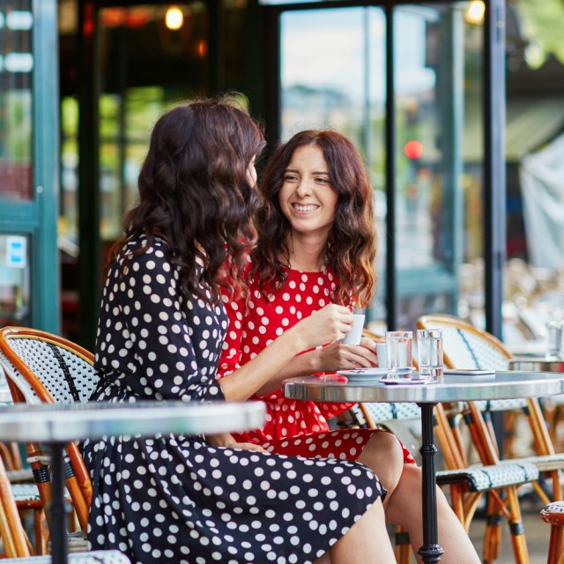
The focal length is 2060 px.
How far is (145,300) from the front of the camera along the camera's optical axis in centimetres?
421

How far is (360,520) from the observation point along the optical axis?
419 cm

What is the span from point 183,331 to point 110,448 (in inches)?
11.3

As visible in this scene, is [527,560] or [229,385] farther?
[527,560]

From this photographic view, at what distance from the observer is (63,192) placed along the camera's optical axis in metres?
21.0

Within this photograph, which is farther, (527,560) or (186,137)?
(527,560)

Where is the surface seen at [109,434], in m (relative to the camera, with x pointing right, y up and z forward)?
(-0.24, -0.21, 2.86)

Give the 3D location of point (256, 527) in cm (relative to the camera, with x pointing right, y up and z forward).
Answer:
(-5, -50, 418)

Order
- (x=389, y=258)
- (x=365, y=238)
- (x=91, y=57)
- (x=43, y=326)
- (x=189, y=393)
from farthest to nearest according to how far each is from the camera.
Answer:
(x=91, y=57), (x=389, y=258), (x=43, y=326), (x=365, y=238), (x=189, y=393)

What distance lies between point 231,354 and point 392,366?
632 millimetres

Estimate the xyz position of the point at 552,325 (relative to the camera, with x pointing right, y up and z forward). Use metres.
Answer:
(0.94, -0.15, 7.14)

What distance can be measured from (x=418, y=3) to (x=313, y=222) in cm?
449

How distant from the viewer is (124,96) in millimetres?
13368

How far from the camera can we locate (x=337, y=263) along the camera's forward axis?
5646mm

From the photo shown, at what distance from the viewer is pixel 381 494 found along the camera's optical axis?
4335mm

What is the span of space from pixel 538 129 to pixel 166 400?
87.5 ft

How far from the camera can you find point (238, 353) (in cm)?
530

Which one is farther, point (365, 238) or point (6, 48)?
point (6, 48)

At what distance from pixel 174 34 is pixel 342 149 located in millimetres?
6576

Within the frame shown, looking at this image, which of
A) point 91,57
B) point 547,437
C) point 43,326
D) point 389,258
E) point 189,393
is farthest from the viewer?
point 91,57

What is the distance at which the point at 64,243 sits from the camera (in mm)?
17326

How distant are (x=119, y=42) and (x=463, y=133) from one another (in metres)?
2.18

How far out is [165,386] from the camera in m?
4.19
